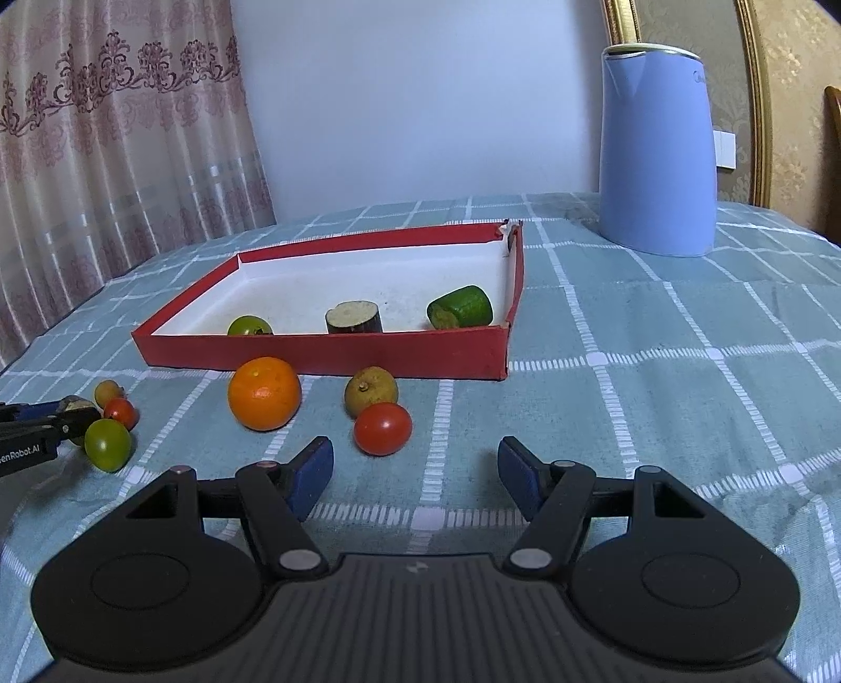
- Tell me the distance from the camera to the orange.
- 20.0 cm
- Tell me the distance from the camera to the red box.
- 39.0 cm
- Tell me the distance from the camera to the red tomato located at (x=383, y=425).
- 17.8 cm
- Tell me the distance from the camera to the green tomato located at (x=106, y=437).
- 18.5 cm
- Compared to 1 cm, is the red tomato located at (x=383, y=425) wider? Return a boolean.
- True
